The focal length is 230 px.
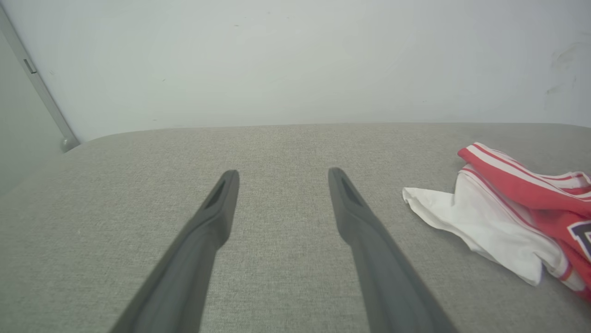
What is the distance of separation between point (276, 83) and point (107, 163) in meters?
0.40

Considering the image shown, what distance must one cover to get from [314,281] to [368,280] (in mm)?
131

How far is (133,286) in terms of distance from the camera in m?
0.17

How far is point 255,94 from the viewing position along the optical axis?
601mm

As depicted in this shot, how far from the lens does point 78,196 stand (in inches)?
10.45

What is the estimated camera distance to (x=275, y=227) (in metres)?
0.22

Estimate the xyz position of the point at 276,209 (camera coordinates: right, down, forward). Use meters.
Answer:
(-0.018, 0.053, 0.238)

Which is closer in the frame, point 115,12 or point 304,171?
point 304,171

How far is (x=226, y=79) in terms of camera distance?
1.901ft

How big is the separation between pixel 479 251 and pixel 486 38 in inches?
23.22

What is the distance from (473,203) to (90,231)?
393mm

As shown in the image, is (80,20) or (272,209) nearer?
(272,209)

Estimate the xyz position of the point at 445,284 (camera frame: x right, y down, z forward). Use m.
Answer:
(0.120, 0.099, 0.172)

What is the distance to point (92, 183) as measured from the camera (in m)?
0.29

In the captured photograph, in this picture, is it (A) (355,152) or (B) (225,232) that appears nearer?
(B) (225,232)

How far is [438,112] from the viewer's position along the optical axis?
627 mm

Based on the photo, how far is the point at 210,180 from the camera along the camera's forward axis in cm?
28.0
